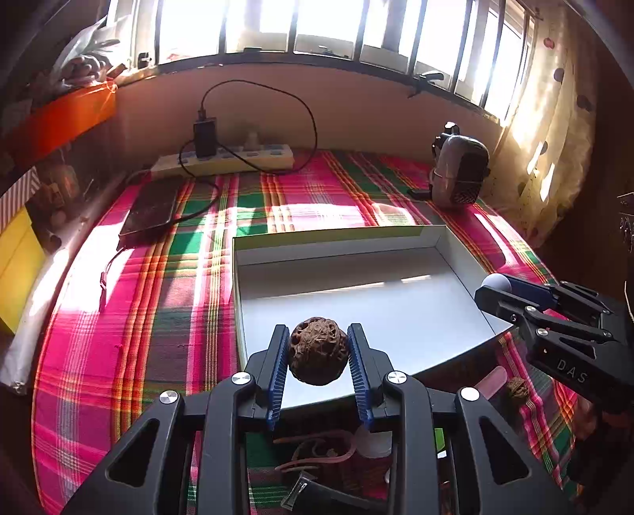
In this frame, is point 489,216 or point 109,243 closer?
point 109,243

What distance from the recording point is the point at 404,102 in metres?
0.447

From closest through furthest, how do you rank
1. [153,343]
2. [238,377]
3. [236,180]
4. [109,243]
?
[238,377]
[153,343]
[109,243]
[236,180]

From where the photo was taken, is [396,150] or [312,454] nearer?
[312,454]

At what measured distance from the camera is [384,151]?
0.539m

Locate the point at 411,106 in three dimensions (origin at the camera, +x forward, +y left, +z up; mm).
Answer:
(456, -225, 387)

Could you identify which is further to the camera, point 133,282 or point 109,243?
point 109,243

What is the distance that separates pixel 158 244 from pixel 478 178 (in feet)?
1.610

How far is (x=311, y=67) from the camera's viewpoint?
36.5 centimetres

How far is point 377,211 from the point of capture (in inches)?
12.97

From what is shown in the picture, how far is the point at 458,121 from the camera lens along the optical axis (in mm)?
496

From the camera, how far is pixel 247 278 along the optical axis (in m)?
0.215

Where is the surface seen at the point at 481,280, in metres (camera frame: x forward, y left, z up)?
(0.218, -0.175, -0.012)

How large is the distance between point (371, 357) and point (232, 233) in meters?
0.217

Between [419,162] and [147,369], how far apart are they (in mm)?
671

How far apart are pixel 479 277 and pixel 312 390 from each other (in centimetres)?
20.4

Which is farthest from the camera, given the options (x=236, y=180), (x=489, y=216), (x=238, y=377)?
(x=489, y=216)

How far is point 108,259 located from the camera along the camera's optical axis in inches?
8.11

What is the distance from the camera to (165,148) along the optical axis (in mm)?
399

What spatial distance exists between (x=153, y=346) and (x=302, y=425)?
0.129 m

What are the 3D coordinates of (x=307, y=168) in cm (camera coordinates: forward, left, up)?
(41.0, 1.7, 18.0)

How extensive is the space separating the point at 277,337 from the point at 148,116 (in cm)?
53.1

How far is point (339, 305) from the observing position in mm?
208
